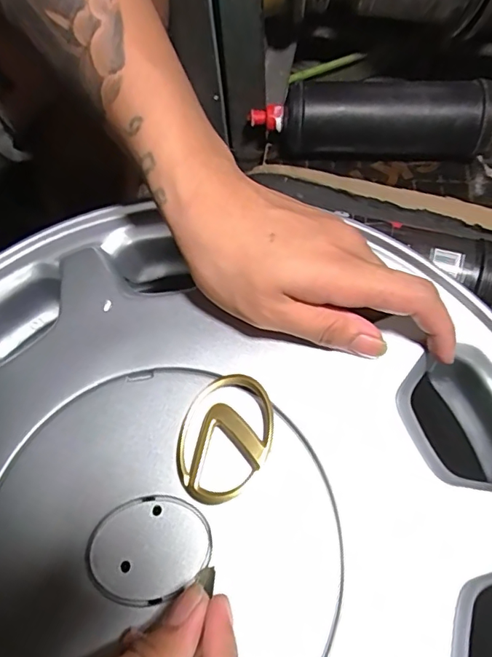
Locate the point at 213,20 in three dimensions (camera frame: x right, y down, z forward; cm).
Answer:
(-3.3, -31.2, 49.1)

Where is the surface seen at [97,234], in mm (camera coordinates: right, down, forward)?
(-99, -63, 330)

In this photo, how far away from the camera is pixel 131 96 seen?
24.1 centimetres

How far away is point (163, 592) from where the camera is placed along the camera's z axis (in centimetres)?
22.7

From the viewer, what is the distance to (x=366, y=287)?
0.799 feet

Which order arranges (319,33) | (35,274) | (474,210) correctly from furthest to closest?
(319,33), (474,210), (35,274)

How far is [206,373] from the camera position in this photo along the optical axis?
0.27m

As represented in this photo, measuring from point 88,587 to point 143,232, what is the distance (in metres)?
0.21

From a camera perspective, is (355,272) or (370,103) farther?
(370,103)

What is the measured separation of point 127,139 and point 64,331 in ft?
0.39

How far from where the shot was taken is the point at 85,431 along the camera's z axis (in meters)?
0.26

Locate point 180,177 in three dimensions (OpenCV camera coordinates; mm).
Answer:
(-33, -76, 246)

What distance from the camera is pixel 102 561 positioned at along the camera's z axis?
0.767ft

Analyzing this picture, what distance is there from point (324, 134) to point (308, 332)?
381 millimetres

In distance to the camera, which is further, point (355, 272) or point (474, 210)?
point (474, 210)

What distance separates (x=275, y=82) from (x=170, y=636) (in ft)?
2.52

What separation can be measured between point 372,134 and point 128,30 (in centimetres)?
39.4

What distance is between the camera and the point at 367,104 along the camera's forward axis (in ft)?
1.79

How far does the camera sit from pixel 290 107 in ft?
1.83

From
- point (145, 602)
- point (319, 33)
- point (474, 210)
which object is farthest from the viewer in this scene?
point (319, 33)

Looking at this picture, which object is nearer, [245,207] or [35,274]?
[245,207]

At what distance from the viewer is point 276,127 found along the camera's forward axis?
1.902 feet

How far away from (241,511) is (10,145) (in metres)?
0.32
